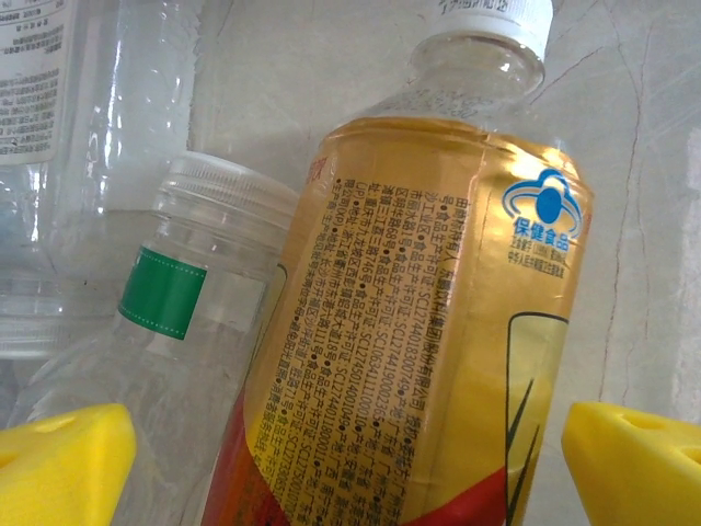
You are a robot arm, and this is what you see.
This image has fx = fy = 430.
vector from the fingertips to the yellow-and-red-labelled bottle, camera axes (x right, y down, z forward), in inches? [0.6, -1.1, -0.8]
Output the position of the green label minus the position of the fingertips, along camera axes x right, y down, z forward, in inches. [-1.8, -1.1, 0.6]
